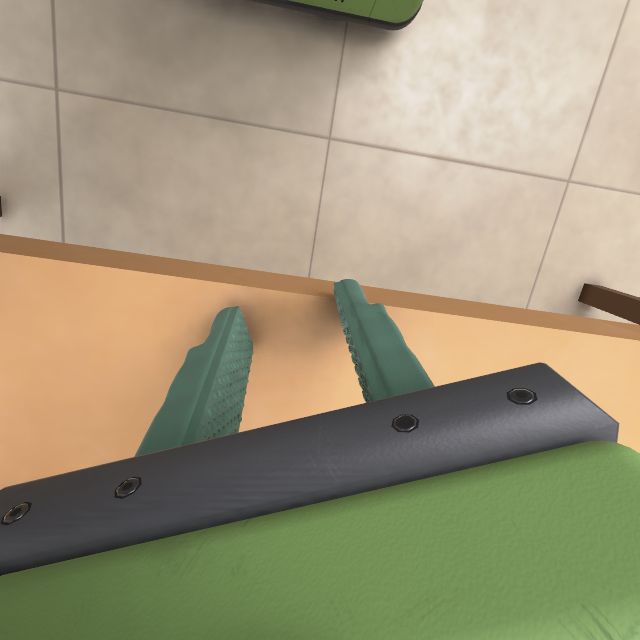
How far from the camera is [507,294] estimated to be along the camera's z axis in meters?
1.039

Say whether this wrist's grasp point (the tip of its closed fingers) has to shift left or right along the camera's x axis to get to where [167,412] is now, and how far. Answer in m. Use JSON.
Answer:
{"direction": "left", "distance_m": 0.030}

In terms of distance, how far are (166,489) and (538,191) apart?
111.3cm

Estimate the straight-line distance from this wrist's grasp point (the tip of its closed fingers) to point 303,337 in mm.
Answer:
13

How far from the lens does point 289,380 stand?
0.199 metres

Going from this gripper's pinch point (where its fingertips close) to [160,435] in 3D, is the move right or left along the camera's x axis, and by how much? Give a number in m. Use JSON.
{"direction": "left", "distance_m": 0.028}

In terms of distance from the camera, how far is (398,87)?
2.858ft

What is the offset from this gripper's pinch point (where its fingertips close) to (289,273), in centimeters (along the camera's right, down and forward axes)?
(-6.5, -11.7, 80.5)

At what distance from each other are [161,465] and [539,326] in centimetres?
19.1

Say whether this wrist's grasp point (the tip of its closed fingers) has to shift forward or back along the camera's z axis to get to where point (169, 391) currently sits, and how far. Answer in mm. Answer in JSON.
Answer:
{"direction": "back", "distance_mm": 65}

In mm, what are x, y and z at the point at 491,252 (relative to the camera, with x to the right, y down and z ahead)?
(443, -174, 1001)

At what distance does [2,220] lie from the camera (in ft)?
2.999

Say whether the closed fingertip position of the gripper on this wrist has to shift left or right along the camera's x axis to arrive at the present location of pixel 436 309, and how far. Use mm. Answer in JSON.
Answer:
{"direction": "right", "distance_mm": 73}

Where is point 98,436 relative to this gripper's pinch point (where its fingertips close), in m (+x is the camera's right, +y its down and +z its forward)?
(-0.103, 0.063, 0.018)

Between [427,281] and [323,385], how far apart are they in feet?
2.861

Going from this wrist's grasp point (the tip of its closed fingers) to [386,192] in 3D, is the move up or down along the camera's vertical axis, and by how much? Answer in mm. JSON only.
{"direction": "up", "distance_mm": 308}

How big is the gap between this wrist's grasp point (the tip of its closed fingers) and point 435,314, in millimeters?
71

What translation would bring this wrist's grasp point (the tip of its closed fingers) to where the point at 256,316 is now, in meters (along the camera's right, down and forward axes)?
(-0.018, 0.000, 0.002)

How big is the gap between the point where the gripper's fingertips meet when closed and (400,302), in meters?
0.057

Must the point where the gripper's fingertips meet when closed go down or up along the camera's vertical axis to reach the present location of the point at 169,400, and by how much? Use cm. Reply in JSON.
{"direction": "down", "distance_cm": 2.6}
